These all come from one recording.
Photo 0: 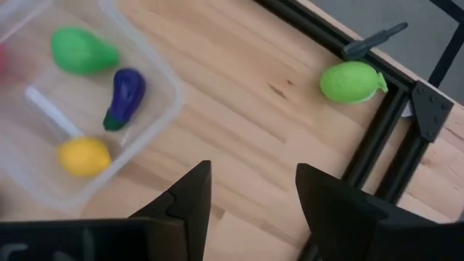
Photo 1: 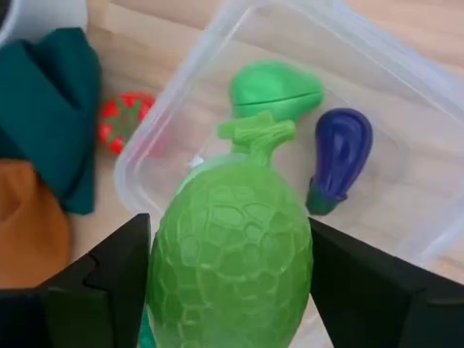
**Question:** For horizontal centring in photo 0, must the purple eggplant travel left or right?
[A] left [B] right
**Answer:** [B]

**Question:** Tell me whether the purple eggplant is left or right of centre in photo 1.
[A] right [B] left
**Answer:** [A]

